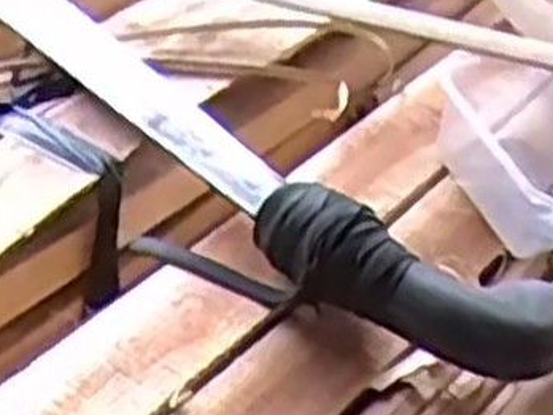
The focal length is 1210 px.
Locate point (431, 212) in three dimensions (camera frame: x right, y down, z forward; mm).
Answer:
(75, 2, 580)

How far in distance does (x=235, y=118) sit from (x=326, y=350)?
18.6 centimetres

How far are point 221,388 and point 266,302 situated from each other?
0.05 meters

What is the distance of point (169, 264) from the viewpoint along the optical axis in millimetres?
527

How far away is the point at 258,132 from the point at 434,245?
14.9 cm

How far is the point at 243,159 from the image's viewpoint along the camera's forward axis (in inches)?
22.06

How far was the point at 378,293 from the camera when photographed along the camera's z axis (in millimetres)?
496

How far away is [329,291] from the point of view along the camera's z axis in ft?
1.66

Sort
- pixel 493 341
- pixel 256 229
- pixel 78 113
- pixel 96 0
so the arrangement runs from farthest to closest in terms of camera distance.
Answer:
pixel 96 0 > pixel 78 113 > pixel 256 229 > pixel 493 341

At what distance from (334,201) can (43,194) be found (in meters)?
0.13

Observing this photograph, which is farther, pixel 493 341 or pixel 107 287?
pixel 107 287

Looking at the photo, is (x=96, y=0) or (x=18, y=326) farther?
(x=96, y=0)

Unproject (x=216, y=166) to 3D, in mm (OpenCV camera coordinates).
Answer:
(-27, -19, 552)

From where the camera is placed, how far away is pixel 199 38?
0.67 meters

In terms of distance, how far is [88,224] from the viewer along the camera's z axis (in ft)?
1.89

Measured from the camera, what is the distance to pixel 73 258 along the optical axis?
22.81 inches

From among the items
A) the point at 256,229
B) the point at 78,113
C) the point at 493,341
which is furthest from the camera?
the point at 78,113

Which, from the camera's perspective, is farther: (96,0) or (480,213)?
(96,0)

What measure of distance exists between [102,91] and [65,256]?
3.22 inches

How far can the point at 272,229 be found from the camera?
0.52 m

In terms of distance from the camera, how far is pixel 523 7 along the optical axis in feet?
2.28

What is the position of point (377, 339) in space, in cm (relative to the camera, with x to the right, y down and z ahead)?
(4.3, 5.7, 51.8)

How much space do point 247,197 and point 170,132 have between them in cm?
5.6
